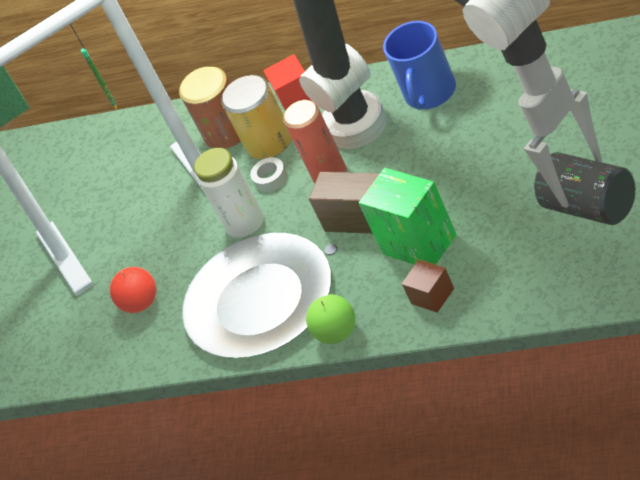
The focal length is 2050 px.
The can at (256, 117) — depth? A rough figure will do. 296 cm
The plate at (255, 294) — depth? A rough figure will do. 285 cm
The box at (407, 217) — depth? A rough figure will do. 270 cm
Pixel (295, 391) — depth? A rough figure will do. 381 cm
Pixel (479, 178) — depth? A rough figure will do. 286 cm
